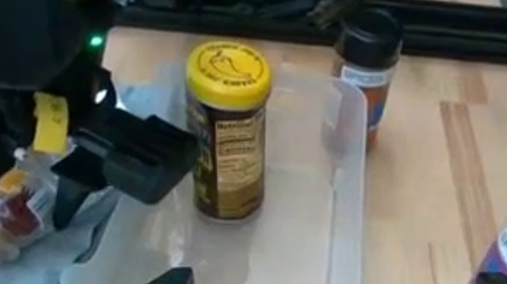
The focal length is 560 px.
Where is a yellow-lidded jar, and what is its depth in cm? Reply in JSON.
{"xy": [228, 133], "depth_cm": 32.3}
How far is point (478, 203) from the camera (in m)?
0.415
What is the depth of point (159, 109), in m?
0.408
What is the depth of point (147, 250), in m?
0.364
